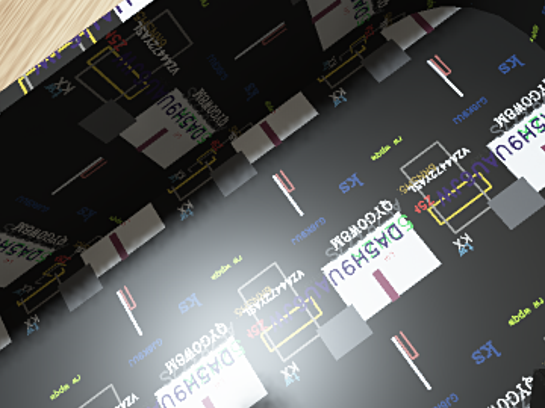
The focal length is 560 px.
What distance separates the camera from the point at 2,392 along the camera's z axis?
0.683 feet

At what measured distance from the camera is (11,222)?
0.583 feet

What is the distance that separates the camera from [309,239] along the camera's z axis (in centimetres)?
19.3

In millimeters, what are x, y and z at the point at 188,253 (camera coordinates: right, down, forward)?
(-30, 18, 204)

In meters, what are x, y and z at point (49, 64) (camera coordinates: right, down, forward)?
(-0.055, -0.035, 0.141)

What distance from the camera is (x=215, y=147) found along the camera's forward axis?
208 millimetres

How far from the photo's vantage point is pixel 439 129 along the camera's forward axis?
0.192 m

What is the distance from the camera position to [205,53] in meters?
0.164

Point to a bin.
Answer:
(356, 222)

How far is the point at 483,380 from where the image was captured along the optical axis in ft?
0.546

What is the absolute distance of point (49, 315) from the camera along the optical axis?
0.695 feet
